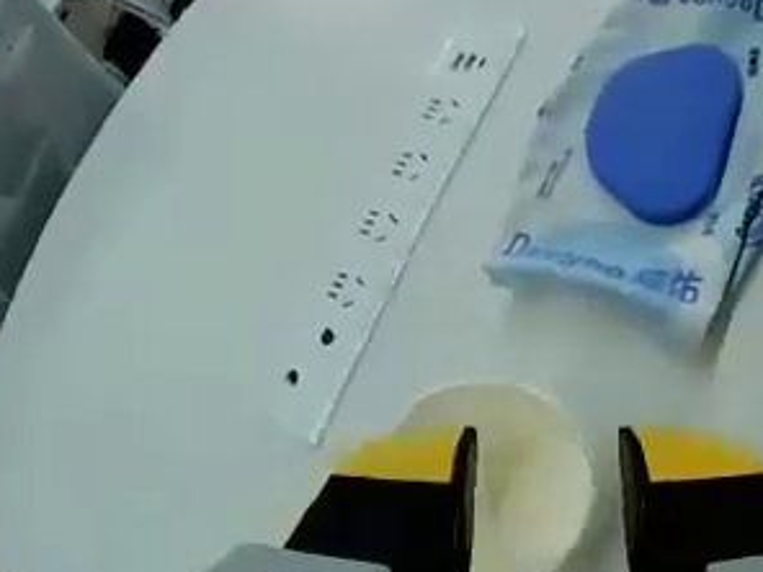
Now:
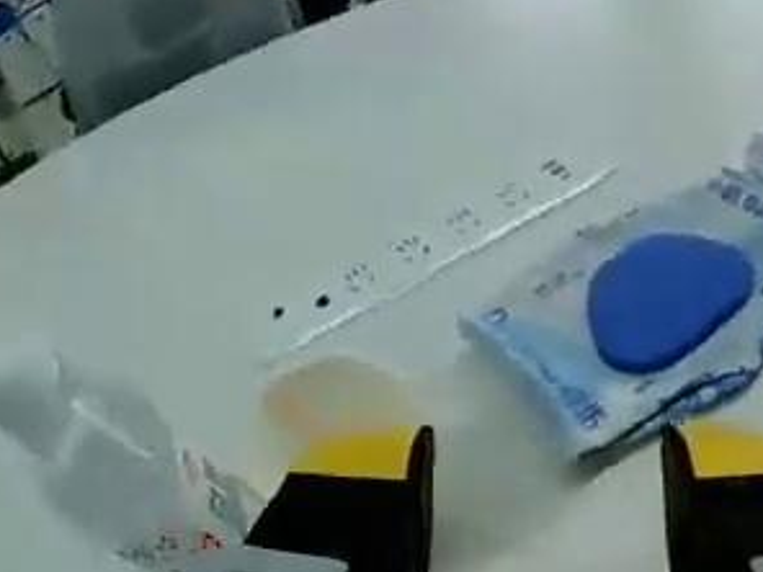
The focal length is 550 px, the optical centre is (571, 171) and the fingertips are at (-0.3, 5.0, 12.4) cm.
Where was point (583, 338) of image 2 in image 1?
[619, 214]
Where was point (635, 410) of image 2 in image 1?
[722, 256]
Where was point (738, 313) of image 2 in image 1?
[743, 106]
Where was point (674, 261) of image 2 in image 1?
[653, 86]
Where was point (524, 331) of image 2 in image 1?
[557, 241]
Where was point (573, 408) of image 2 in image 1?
[662, 289]
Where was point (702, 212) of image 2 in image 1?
[642, 27]
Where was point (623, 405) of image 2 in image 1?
[708, 258]
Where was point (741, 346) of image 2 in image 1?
out of view
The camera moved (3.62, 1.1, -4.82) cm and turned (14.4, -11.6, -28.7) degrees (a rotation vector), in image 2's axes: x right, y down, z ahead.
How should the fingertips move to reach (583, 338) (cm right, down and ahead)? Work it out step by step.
In image 1: (619, 214)
Lens distortion: small
Without the rotation = (619, 214) rotated by (-14.4, 11.6, 28.7) degrees = (671, 407)
Disparity in x = 671 - 583 = 88 px
Pixels from centre = 671 - 571 = 100 px
Depth = (focal length * move right - pixels from centre * move ahead) / disparity = (550 * 3.62 - 100 * (-4.82)) / 88 = (1991 - (-482)) / 88 = 2473 / 88 = 28.1 cm
Right of the camera: about 0.7 cm
Down from the camera: about 8.8 cm
From the fingertips = (right, down, depth) - fingertips = (0.7, 8.8, 28.1) - (-0.3, 5.0, 12.4) = (1.0, 3.8, 15.7) cm
If I closed now, would that point be between the fingertips? no
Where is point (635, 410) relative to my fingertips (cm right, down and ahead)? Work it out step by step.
In image 1: (722, 256)
Lens distortion: noticeable, but triangulation still works here
Without the rotation = (722, 256) rotated by (-14.4, 11.6, 28.7) degrees = (757, 520)
Disparity in x = 757 - 635 = 122 px
Pixels from centre = 757 - 571 = 186 px
Depth = (focal length * move right - pixels from centre * move ahead) / disparity = (550 * 3.62 - 186 * (-4.82)) / 122 = (1991 - (-896.52)) / 122 = 2887.52 / 122 = 23.7 cm
Right of the camera: about 3.0 cm
Down from the camera: about 11.1 cm
From the fingertips = (right, down, depth) - fingertips = (3.0, 11.1, 23.7) - (-0.3, 5.0, 12.4) = (3.3, 6.1, 11.3) cm
If I closed now, would that point be between the fingertips? no
